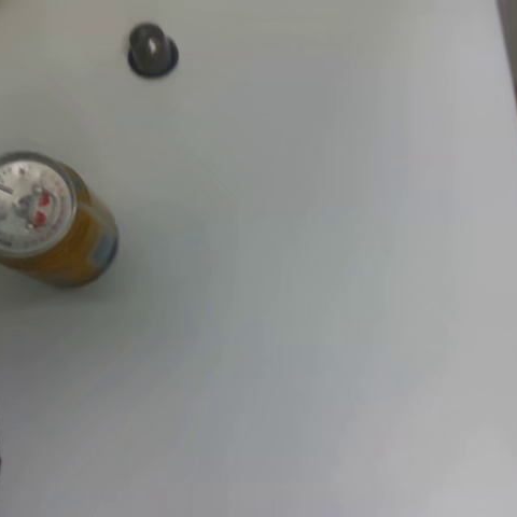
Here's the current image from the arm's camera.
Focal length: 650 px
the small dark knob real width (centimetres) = 3.7
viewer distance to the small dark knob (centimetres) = 44.7
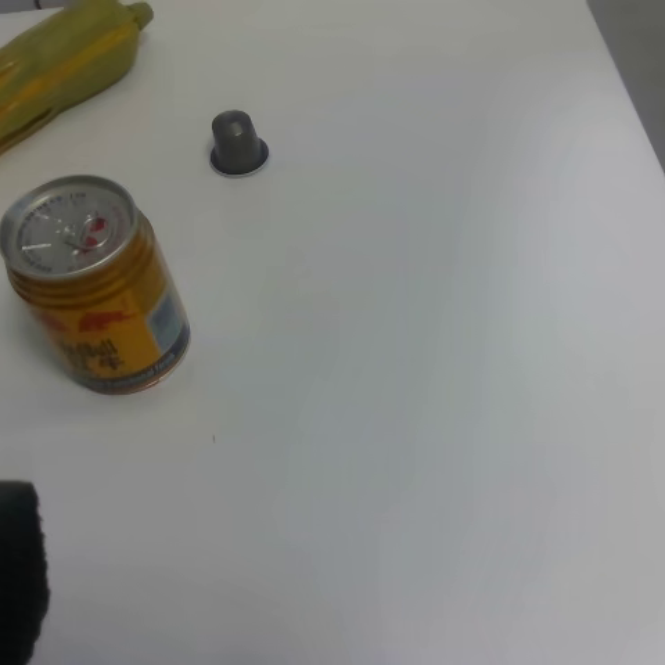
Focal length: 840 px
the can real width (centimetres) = 6.3
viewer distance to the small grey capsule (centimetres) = 50.7
